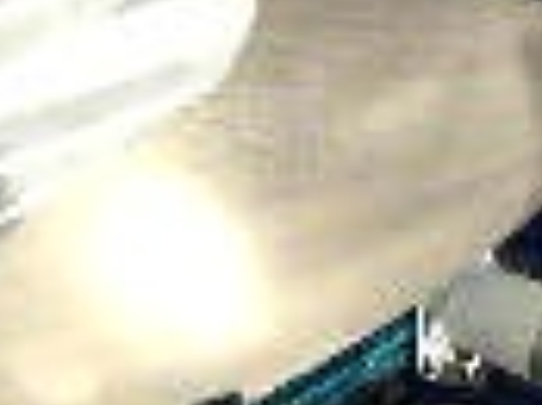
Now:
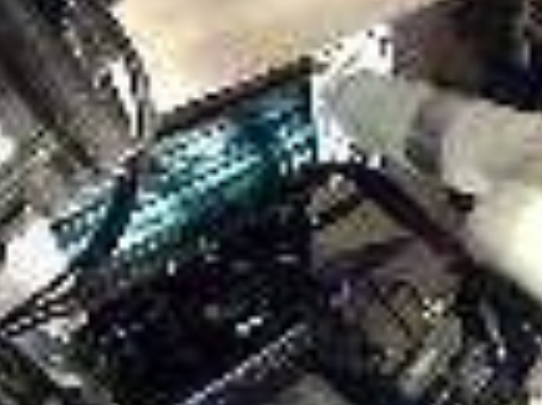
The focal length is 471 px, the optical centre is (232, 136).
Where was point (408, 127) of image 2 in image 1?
[534, 336]
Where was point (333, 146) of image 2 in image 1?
[430, 347]
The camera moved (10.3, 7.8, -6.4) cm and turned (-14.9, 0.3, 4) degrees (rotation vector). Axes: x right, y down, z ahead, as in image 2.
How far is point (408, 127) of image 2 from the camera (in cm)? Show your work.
In image 1: (534, 336)
Lens distortion: too large to triangulate
Depth by eye ≈ 46.6 cm
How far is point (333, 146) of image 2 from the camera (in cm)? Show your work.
In image 1: (430, 347)
Lens distortion: too large to triangulate
Depth by eye ≈ 57.4 cm
